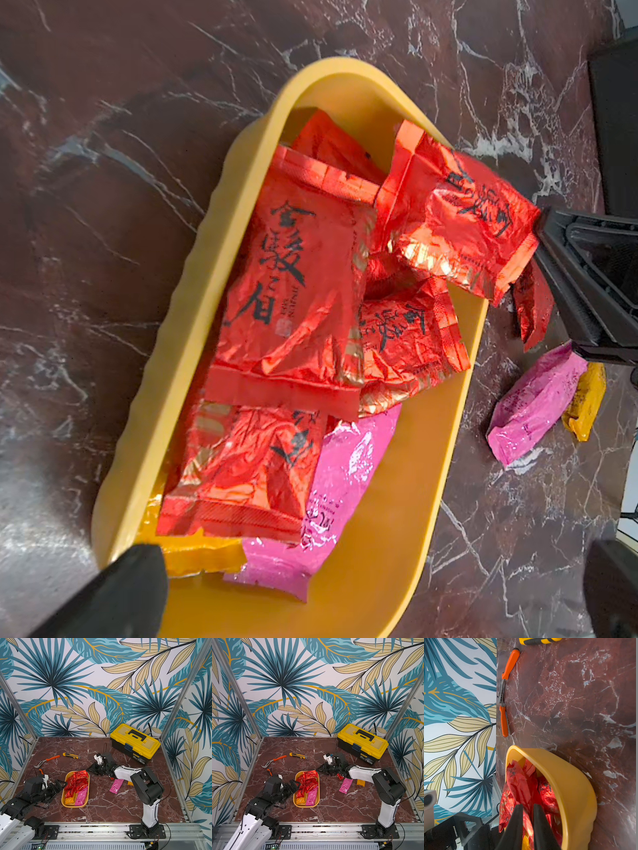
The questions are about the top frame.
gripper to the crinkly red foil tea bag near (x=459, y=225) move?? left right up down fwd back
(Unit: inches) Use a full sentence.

In gripper coordinates, the offset from the fingertips to the crinkly red foil tea bag near (x=459, y=225) is 1.7in to the right, 0.9in up and 6.0in forward.

